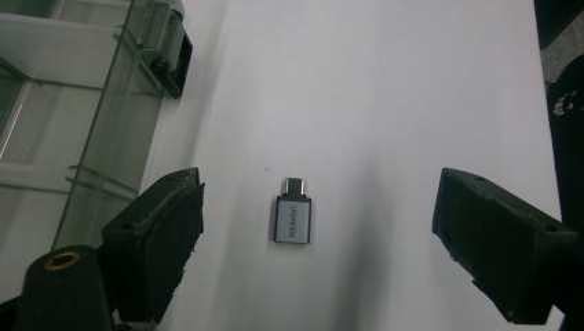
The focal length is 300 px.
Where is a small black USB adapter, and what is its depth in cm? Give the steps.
Pixel: (292, 203)
Opposite edges: (291, 241), (296, 178)
Size in pixels = √((296 - 291)² + (241 - 178)²) = 63 px
True size ≈ 2.6 cm
Distance = focal length · true size / size in pixels = 300 · 2.6 / 63 = 12.4 cm
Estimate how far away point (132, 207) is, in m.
0.071
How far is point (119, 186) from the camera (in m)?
0.106
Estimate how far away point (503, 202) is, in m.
0.069
